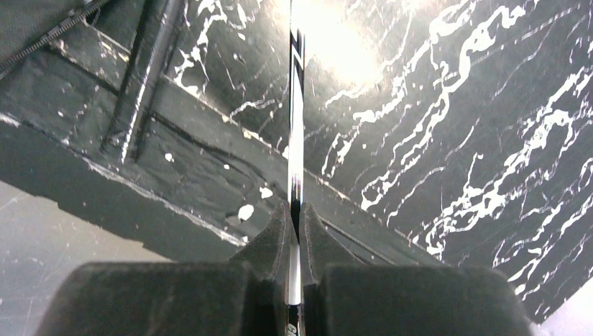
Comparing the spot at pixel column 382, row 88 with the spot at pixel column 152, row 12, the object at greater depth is the spot at pixel column 382, row 88.
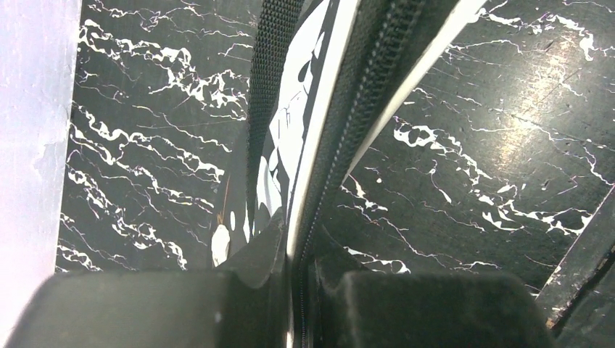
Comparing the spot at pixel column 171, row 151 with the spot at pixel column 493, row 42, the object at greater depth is the spot at pixel column 171, row 151.
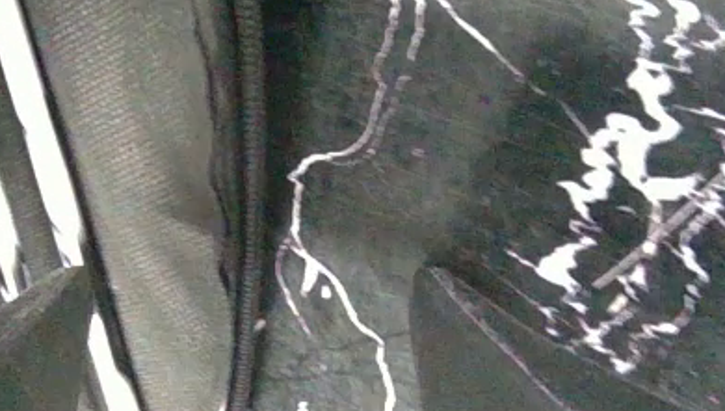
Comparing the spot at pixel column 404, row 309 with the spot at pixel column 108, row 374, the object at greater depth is the spot at pixel column 108, row 374.
